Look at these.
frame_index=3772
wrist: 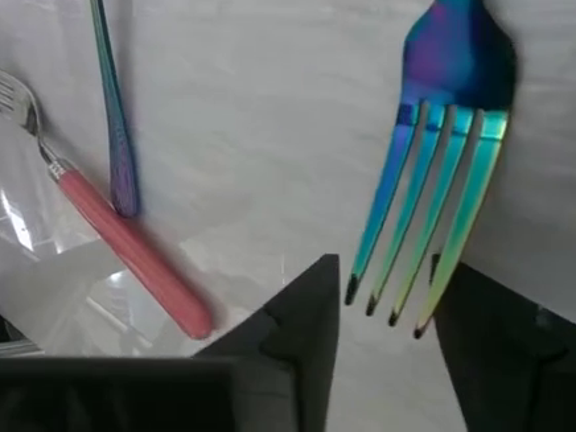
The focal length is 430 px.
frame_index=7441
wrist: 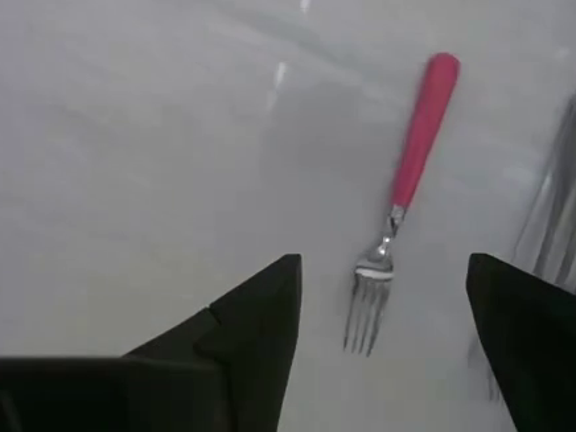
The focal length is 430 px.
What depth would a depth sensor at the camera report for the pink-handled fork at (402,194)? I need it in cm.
26.7 cm

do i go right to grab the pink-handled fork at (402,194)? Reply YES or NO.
YES

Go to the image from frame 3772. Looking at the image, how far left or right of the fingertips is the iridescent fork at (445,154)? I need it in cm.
1.1 cm to the right

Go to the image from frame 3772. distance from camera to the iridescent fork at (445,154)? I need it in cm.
8.7 cm

